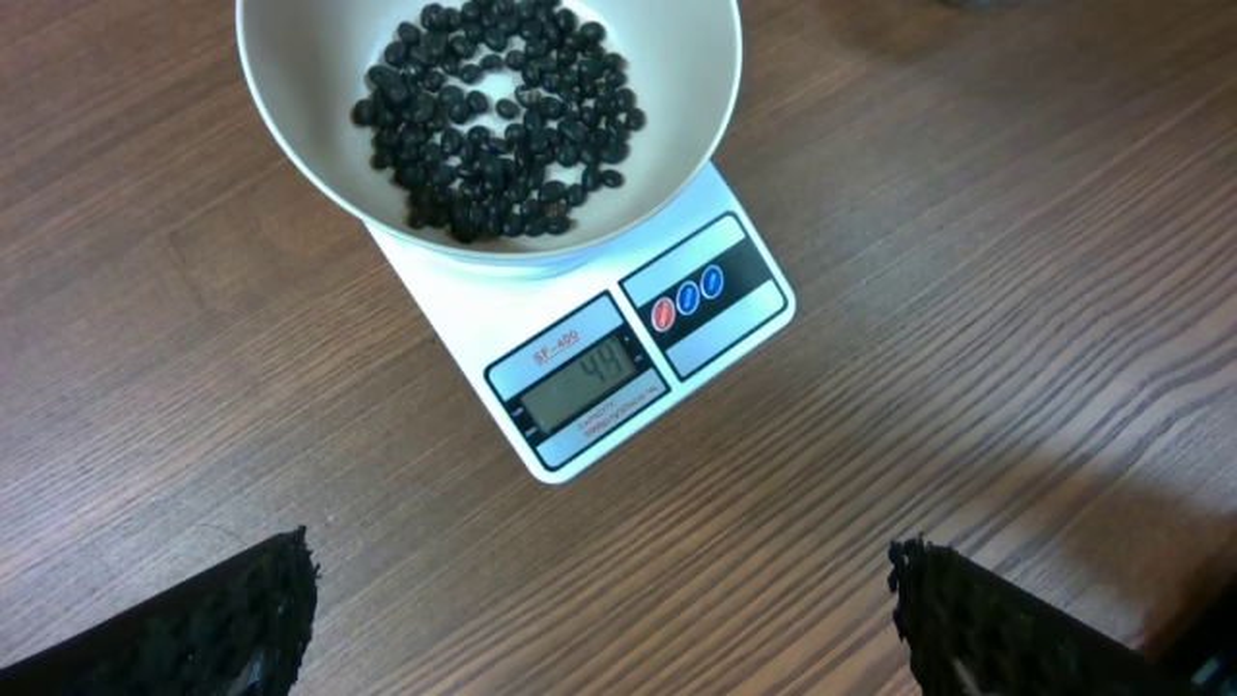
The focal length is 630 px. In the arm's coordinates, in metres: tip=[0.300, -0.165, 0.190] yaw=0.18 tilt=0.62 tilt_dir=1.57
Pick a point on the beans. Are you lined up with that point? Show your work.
Beans: pixel (503, 169)
Spot straight below the gripper: (563, 486)
Error right in the image ≈ -0.029 m
Error up in the image ≈ 0.130 m
Image right, in the arm's axes = (cos(yaw), sin(yaw)) = (cos(0.18), sin(0.18)) = (0.984, 0.179)
Image up, in the arm's axes = (-sin(yaw), cos(yaw)) = (-0.179, 0.984)
Move = error right × image right + error up × image up = -0.029 × (0.984, 0.179) + 0.130 × (-0.179, 0.984) = (-0.052, 0.123) m
Target = tip + move = (0.300, -0.165) + (-0.052, 0.123) = (0.248, -0.042) m
Distance to move = √((-0.052)² + 0.123²) = 0.134 m
Lined up (within 0.02 m)? 0.134 ≥ 0.02, so no
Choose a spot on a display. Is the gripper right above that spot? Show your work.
Display: pixel (588, 377)
Spot straight below the gripper: (563, 486)
Error right in the image ≈ 0.010 m
Error up in the image ≈ 0.048 m
Image right, in the arm's axes = (cos(yaw), sin(yaw)) = (cos(0.18), sin(0.18)) = (0.984, 0.179)
Image up, in the arm's axes = (-sin(yaw), cos(yaw)) = (-0.179, 0.984)
Move = error right × image right + error up × image up = 0.010 × (0.984, 0.179) + 0.048 × (-0.179, 0.984) = (0.001, 0.049) m
Target = tip + move = (0.300, -0.165) + (0.001, 0.049) = (0.301, -0.116) m
Distance to move = √(0.001² + 0.049²) = 0.049 m
Lined up (within 0.02 m)? 0.049 ≥ 0.02, so no
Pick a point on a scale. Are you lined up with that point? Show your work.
Scale: pixel (745, 308)
Spot straight below the gripper: (563, 486)
Error right in the image ≈ 0.084 m
Error up in the image ≈ 0.083 m
Image right, in the arm's axes = (cos(yaw), sin(yaw)) = (cos(0.18), sin(0.18)) = (0.984, 0.179)
Image up, in the arm's axes = (-sin(yaw), cos(yaw)) = (-0.179, 0.984)
Move = error right × image right + error up × image up = 0.084 × (0.984, 0.179) + 0.083 × (-0.179, 0.984) = (0.068, 0.097) m
Target = tip + move = (0.300, -0.165) + (0.068, 0.097) = (0.368, -0.068) m
Distance to move = √(0.068² + 0.097²) = 0.118 m
Lined up (within 0.02 m)? 0.118 ≥ 0.02, so no
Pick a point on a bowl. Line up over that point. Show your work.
Bowl: pixel (290, 97)
Spot straight below the gripper: (563, 486)
Error right in the image ≈ -0.100 m
Error up in the image ≈ 0.136 m
Image right, in the arm's axes = (cos(yaw), sin(yaw)) = (cos(0.18), sin(0.18)) = (0.984, 0.179)
Image up, in the arm's axes = (-sin(yaw), cos(yaw)) = (-0.179, 0.984)
Move = error right × image right + error up × image up = -0.100 × (0.984, 0.179) + 0.136 × (-0.179, 0.984) = (-0.123, 0.116) m
Target = tip + move = (0.300, -0.165) + (-0.123, 0.116) = (0.177, -0.049) m
Distance to move = √((-0.123)² + 0.116²) = 0.169 m
Lined up before the move (within 0.02 m)? 0.169 ≥ 0.02, so no
